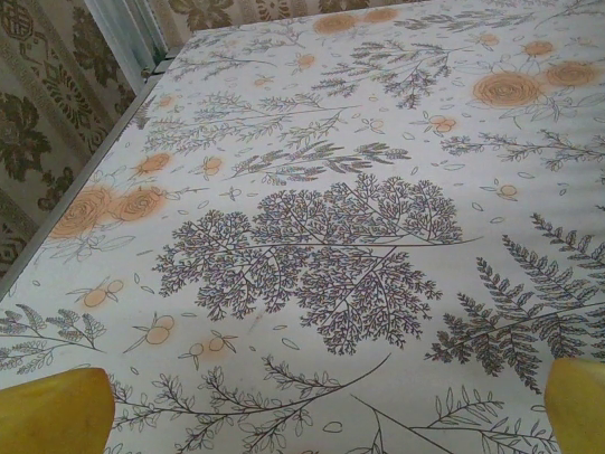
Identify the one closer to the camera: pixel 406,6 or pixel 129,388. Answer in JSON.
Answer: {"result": "pixel 129,388"}
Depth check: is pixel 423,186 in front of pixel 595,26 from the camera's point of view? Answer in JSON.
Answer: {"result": true}
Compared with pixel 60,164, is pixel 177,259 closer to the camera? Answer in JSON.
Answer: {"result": true}
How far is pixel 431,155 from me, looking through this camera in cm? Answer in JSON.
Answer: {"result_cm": 24.3}
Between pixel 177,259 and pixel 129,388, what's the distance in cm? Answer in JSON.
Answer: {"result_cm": 6.8}
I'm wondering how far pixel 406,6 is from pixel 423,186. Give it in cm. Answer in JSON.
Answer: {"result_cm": 23.6}
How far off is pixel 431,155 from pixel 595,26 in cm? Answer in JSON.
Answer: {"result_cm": 17.8}
